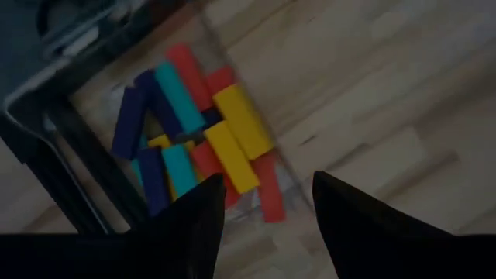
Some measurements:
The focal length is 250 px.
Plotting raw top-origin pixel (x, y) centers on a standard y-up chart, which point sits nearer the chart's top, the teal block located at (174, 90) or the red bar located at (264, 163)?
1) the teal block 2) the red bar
2
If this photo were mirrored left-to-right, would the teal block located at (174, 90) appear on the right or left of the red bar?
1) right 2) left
1
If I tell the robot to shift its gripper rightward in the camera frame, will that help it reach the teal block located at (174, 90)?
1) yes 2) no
2
